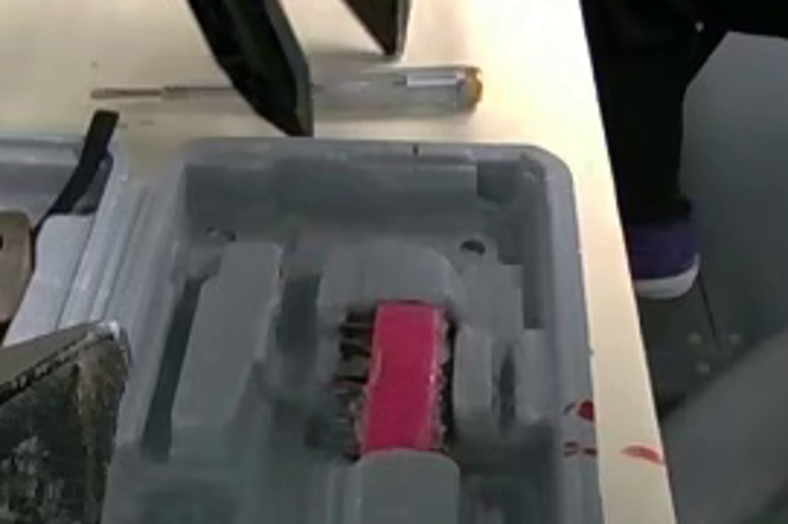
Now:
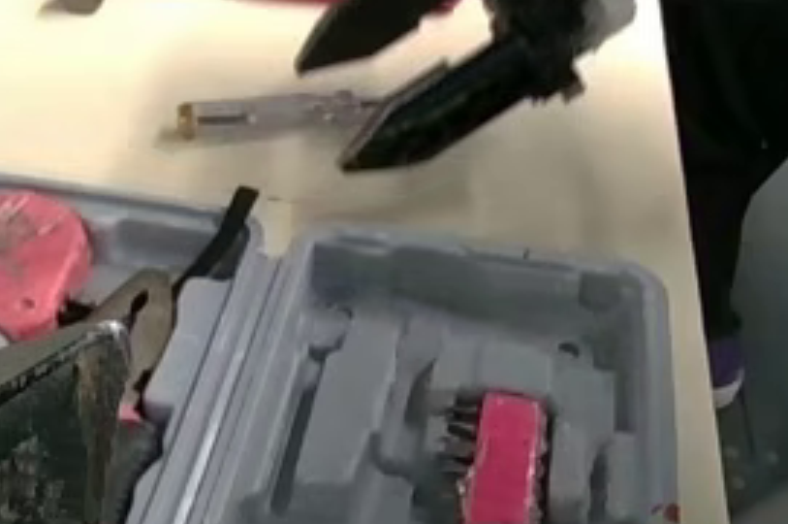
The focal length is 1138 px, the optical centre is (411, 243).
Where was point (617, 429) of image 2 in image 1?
[526, 326]
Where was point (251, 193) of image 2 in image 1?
[110, 117]
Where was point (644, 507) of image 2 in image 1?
[556, 408]
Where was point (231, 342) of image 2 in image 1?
[94, 280]
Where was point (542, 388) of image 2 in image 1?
[440, 292]
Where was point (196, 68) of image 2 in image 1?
out of view
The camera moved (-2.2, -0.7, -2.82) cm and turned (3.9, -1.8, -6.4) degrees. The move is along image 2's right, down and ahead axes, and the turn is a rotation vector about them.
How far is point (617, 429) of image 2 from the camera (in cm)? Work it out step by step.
Same point in image 1: (526, 326)
Lens distortion: small
Without the rotation = (526, 326) rotated by (-3.9, 1.8, 6.4) degrees = (549, 419)
Shift in x = 549 - 617 = -68 px
Pixels from centre = 549 - 411 = 138 px
Depth = (focal length * move right - pixels from centre * move ahead) / shift = (1138 * (-2.2) - 138 * (-2.82)) / (-68) = (-2503.6 - (-389.16)) / (-68) = -2114.44 / (-68) = 31.1 cm
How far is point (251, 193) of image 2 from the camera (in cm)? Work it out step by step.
Same point in image 1: (110, 117)
Lens distortion: small
Without the rotation = (110, 117) rotated by (-3.9, 1.8, 6.4) degrees = (161, 165)
Shift in x = 161 - 251 = -90 px
Pixels from centre = 161 - 411 = -250 px
Depth = (focal length * move right - pixels from centre * move ahead) / shift = (1138 * (-2.2) - (-250) * (-2.82)) / (-90) = (-2503.6 - 705) / (-90) = -3208.6 / (-90) = 35.7 cm
